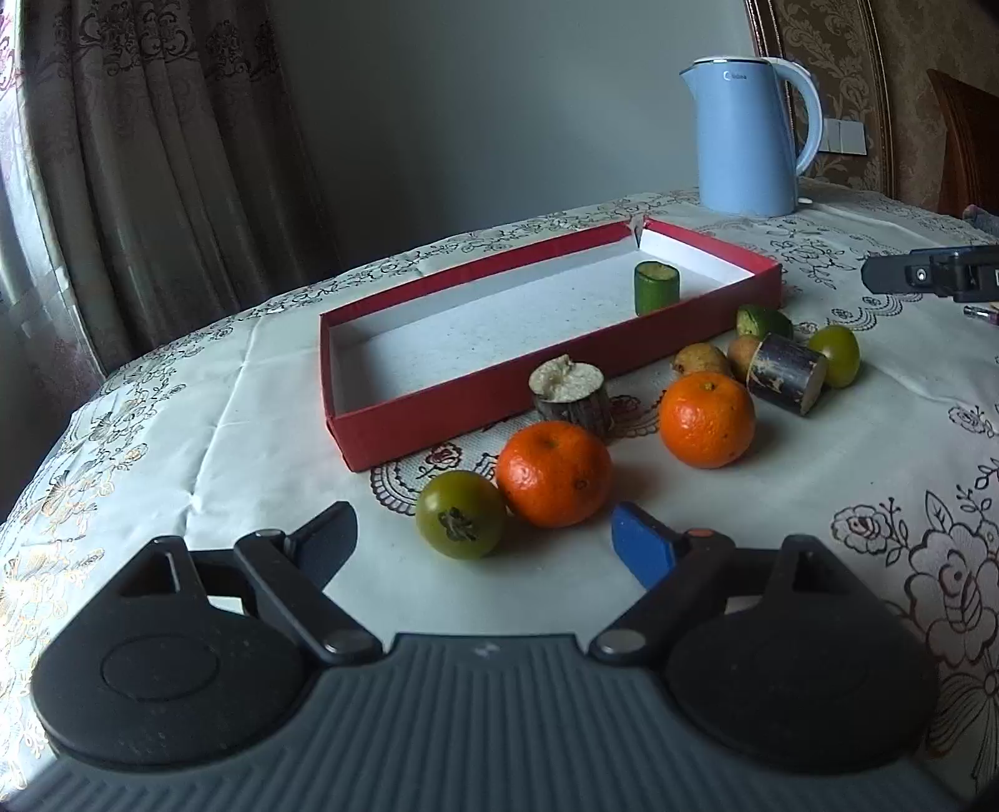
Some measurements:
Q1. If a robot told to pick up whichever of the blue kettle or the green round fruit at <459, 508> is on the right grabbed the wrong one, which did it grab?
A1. The green round fruit

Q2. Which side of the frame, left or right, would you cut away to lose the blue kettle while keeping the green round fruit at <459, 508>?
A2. Right

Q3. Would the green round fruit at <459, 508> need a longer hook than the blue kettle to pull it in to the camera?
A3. No

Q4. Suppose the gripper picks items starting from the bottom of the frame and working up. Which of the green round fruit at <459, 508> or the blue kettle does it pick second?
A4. The blue kettle

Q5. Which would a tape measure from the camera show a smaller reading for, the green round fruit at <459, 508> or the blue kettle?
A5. The green round fruit

